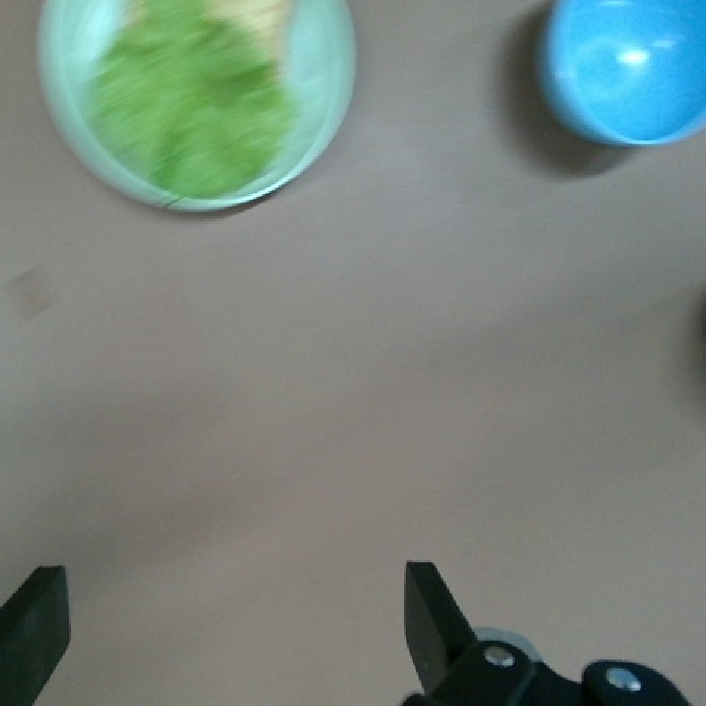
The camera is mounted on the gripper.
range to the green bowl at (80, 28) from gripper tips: 370 mm.
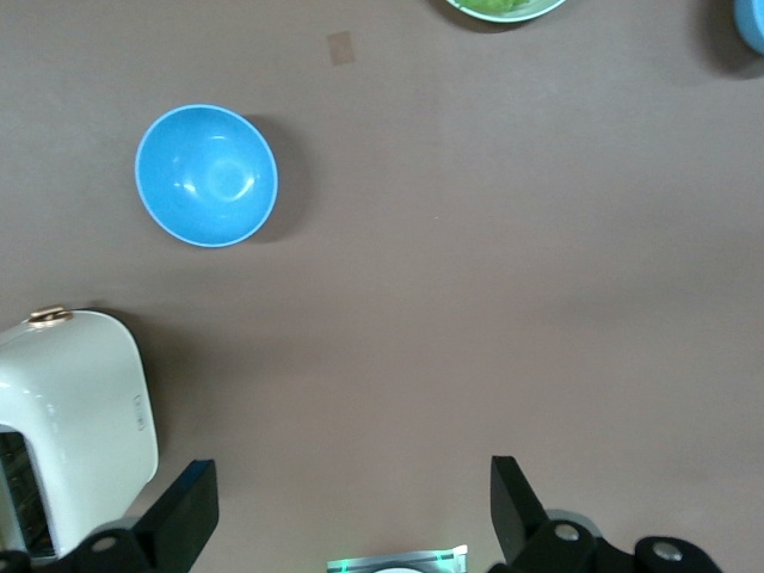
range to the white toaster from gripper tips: 382 mm.
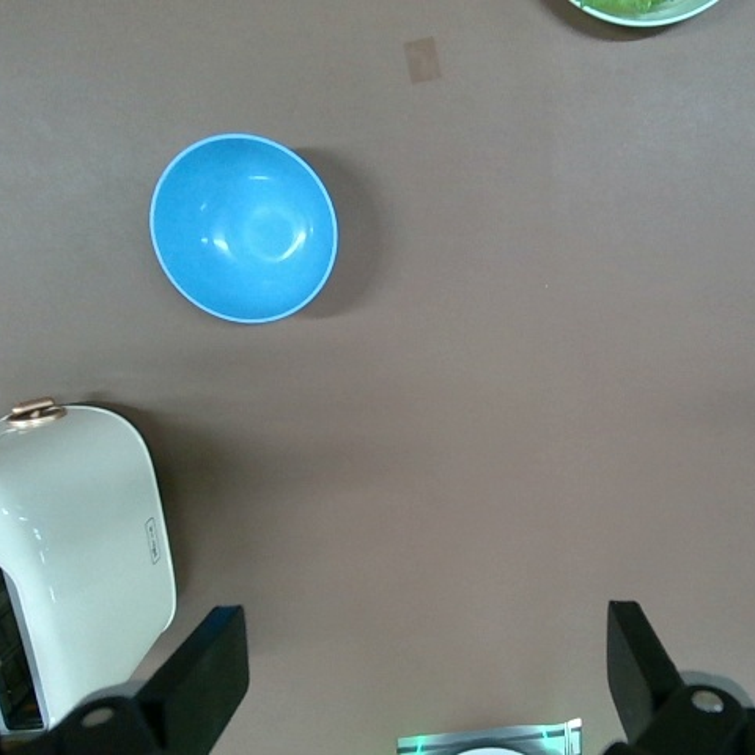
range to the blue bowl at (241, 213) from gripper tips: 406 mm.
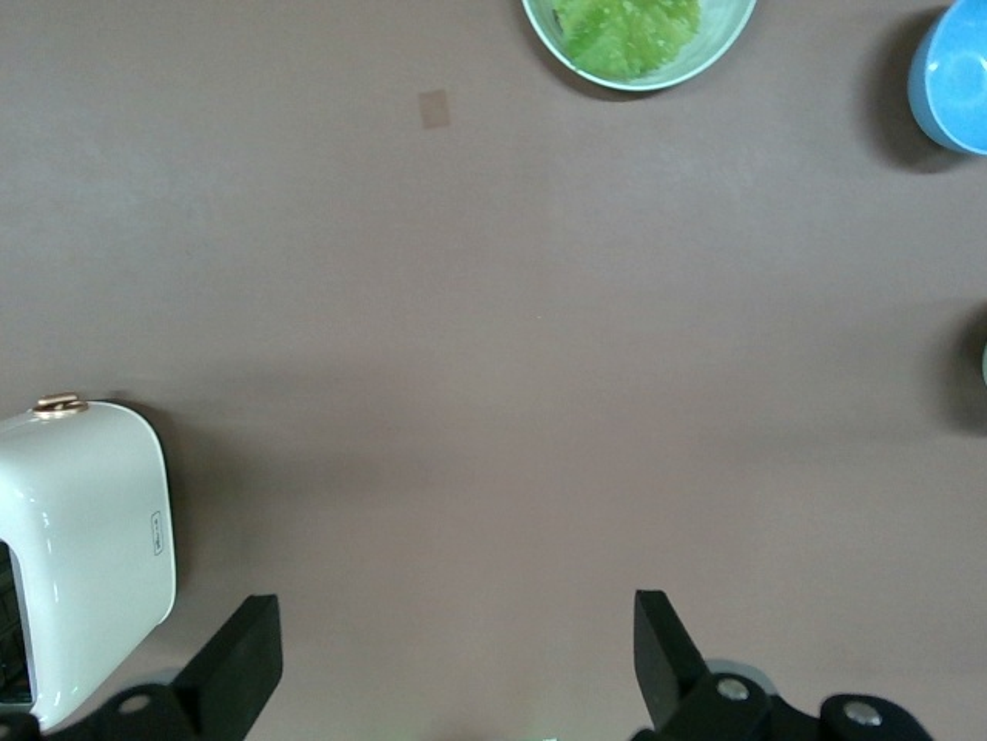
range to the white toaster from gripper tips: 429 mm.
